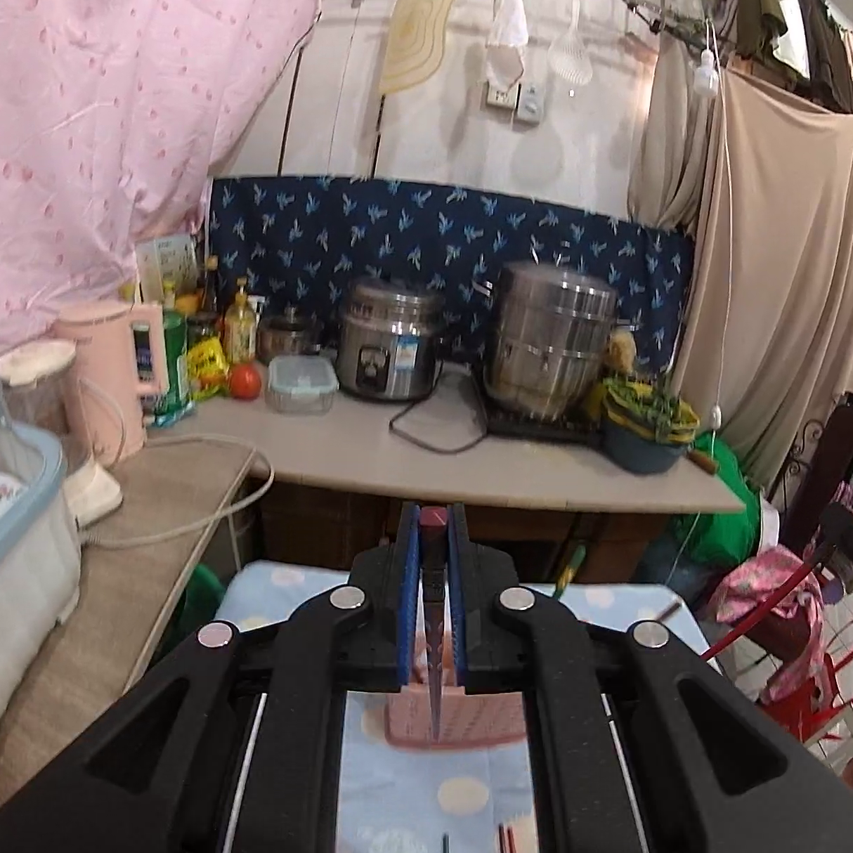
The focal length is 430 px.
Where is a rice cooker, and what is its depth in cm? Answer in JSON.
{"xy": [389, 349], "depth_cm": 93.7}
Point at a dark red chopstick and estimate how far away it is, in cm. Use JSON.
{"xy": [433, 620], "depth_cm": 11.0}
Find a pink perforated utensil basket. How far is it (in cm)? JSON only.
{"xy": [480, 722], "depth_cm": 31.8}
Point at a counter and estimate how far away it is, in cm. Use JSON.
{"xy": [502, 465], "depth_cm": 84.0}
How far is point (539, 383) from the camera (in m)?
0.907
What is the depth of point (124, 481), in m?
0.536
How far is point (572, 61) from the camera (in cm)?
83.7
